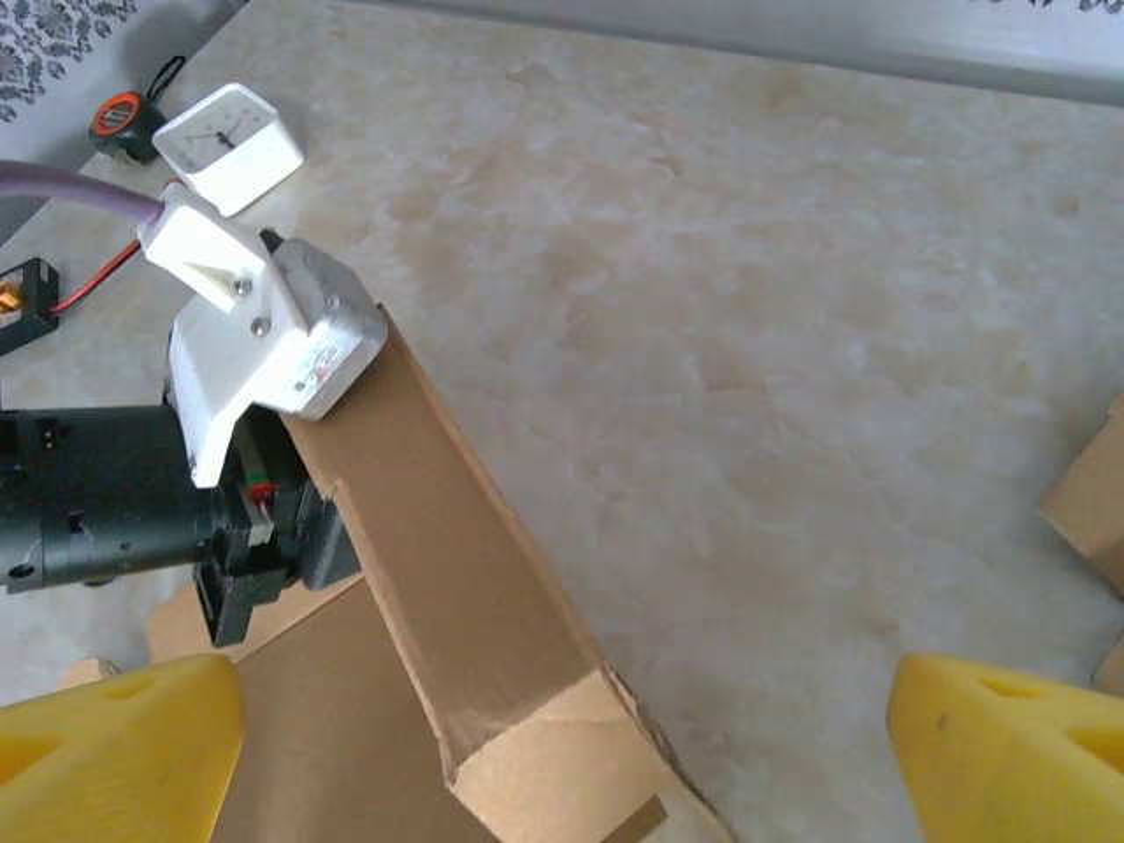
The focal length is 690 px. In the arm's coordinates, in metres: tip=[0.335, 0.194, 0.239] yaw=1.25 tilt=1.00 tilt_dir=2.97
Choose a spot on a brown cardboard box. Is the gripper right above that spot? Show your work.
Brown cardboard box: pixel (439, 698)
Where the gripper would land: (689, 786)
Error right in the picture ≈ -0.048 m
Error up in the picture ≈ 0.012 m
Picture right, in the arm's axes = (cos(yaw), sin(yaw)) = (cos(1.25), sin(1.25)) = (0.315, 0.949)
Picture up, in the arm's axes = (-sin(yaw), cos(yaw)) = (-0.949, 0.315)
Move = error right * picture right + error up * picture up = -0.048 * (0.315, 0.949) + 0.012 * (-0.949, 0.315) = (-0.027, -0.042) m
New position = tip + move = (0.335, 0.194) + (-0.027, -0.042) = (0.308, 0.152) m
Length of the move = sqrt((-0.027)^2 + (-0.042)^2) = 0.050 m
Lined up (within 0.02 m)? 0.050 >= 0.02, so no
